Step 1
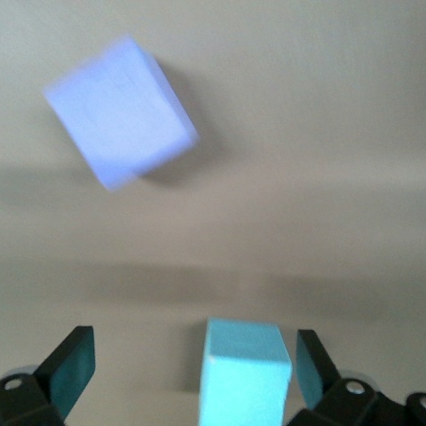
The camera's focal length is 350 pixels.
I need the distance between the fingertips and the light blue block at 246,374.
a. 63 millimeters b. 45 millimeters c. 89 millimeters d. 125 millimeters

c. 89 millimeters

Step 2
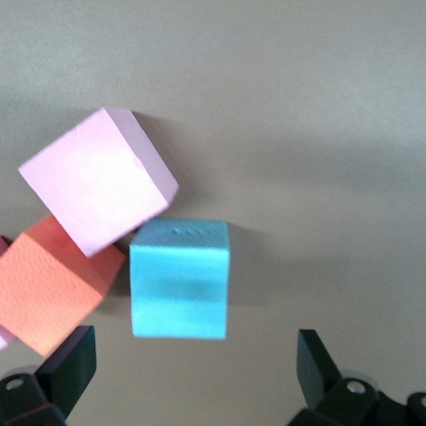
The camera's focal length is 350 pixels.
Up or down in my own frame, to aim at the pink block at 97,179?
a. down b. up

b. up

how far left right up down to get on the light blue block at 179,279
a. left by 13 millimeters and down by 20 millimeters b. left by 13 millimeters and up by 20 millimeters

b. left by 13 millimeters and up by 20 millimeters

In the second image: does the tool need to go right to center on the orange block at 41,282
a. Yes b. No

b. No

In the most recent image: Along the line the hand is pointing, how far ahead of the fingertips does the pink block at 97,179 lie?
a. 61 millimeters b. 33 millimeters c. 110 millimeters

b. 33 millimeters

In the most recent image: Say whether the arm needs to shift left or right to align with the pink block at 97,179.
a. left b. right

a. left

